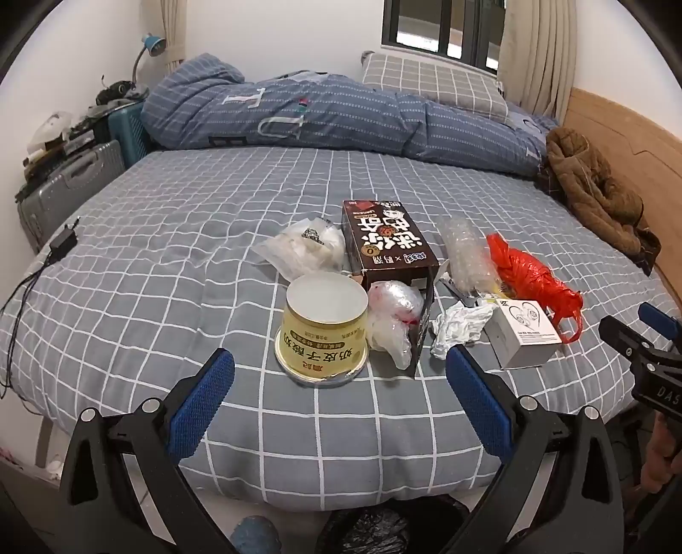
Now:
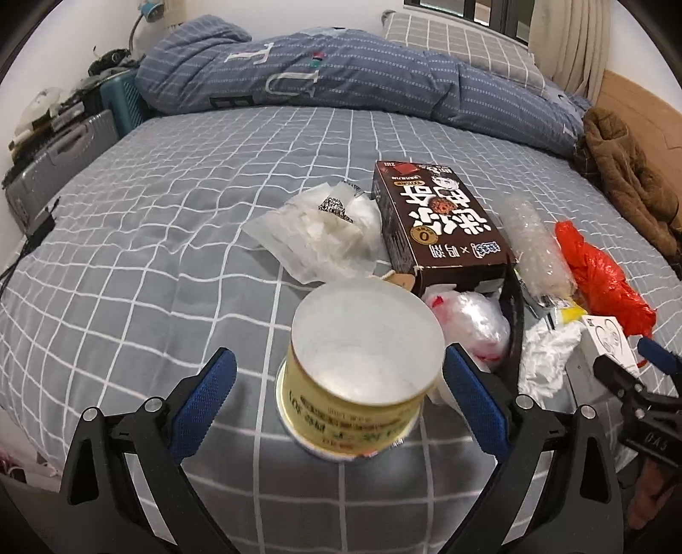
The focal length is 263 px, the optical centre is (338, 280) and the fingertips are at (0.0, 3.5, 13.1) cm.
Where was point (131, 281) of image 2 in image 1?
[166, 285]
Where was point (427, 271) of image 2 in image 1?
[370, 272]
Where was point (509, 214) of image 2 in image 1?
[446, 234]
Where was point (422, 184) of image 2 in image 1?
[374, 216]
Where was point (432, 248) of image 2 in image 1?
[374, 258]
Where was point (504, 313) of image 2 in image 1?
[423, 296]
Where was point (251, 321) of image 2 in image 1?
[258, 306]
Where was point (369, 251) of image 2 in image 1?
[337, 264]
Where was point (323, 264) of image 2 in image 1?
[305, 270]
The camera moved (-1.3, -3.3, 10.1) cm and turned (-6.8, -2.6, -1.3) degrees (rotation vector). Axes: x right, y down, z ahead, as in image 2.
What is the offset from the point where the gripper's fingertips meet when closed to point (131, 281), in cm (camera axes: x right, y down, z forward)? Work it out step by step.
Match in image 1: (166, 285)
Lens distortion: too large to triangulate
Depth by eye ≈ 18.6 cm
Right of the camera ≈ -19.0 cm
Down from the camera ≈ 0.1 cm
Offset = (right, down, depth) - fingertips = (-19.0, 0.1, 18.6) - (0.0, 3.5, 13.1) = (-19.0, -3.4, 5.5) cm
Between the fingers? no
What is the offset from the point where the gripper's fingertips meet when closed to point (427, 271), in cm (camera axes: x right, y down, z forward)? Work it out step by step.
Match in image 1: (370, 272)
Lens distortion: too large to triangulate
Depth by eye ≈ 16.7 cm
Right of the camera ≈ 5.9 cm
Down from the camera ≈ -0.6 cm
Offset = (right, down, depth) - fingertips = (5.9, -0.6, 16.7) - (0.0, 3.5, 13.1) = (5.9, -4.1, 3.6) cm
Between the fingers? no
